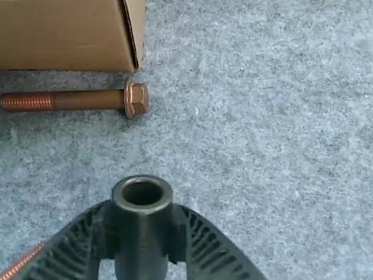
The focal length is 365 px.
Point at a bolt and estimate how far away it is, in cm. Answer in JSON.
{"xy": [75, 100], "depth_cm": 18.1}
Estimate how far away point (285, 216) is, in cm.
17.2
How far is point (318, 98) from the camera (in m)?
0.19
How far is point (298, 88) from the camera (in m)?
0.19
